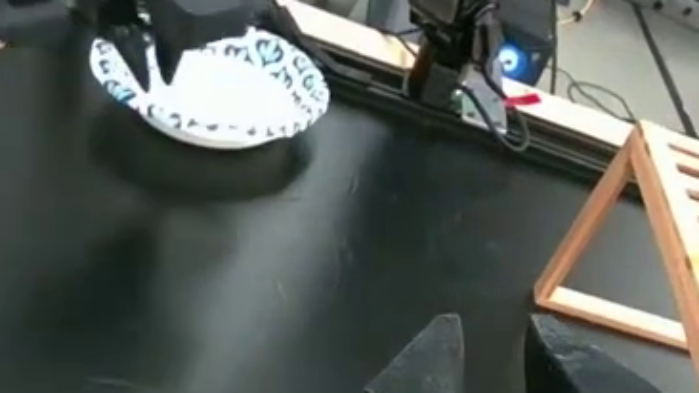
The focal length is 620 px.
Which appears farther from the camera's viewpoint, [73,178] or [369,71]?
[369,71]

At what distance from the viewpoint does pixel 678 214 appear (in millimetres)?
311

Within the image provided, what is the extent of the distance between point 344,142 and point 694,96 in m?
3.25

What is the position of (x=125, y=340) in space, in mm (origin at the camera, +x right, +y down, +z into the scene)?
(-126, 83, 371)

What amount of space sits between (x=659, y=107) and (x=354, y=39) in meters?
2.70

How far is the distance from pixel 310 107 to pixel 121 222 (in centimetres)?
19.1

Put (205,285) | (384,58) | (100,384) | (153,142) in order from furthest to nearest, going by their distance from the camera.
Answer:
(384,58) > (153,142) > (205,285) > (100,384)

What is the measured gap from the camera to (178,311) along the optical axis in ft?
1.30

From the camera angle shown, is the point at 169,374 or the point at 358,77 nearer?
the point at 169,374

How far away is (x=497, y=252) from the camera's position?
0.52m

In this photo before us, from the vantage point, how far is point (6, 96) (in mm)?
518

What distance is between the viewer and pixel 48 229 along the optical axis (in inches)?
16.71

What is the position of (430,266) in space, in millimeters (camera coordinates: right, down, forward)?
(64, 54, 482)

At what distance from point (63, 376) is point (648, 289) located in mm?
459

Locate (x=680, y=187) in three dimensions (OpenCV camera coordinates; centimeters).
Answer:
(19.1, -0.6, 33.8)

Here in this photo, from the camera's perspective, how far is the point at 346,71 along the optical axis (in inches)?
26.22

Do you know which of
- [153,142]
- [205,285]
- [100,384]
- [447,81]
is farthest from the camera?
[447,81]

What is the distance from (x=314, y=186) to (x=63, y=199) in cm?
17.8

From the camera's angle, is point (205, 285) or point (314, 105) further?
point (314, 105)

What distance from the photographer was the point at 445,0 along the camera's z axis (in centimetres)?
56.3

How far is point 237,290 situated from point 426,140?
282 millimetres

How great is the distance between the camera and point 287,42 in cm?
62.4

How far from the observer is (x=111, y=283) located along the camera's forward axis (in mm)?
401
